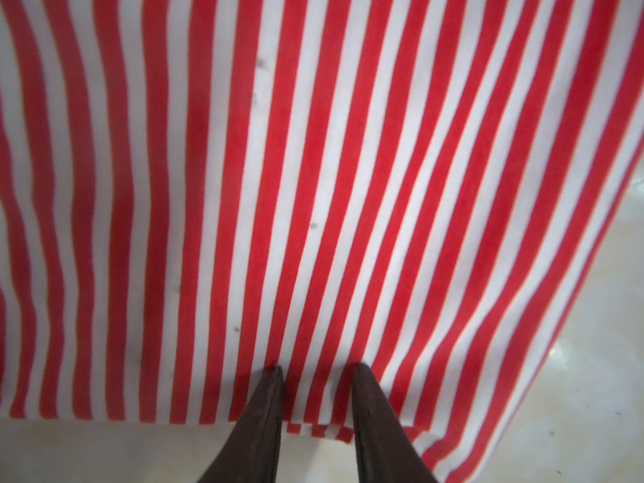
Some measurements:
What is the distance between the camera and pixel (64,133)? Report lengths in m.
I'd say 0.071 metres.
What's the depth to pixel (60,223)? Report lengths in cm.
7.7 centimetres, roughly.
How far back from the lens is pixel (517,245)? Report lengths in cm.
I'd say 8.7 centimetres.
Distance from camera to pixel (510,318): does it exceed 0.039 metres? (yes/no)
Yes
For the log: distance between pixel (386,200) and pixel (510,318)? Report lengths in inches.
Roughly 2.3 inches.
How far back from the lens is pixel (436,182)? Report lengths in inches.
The camera is 3.2 inches from pixel (436,182).
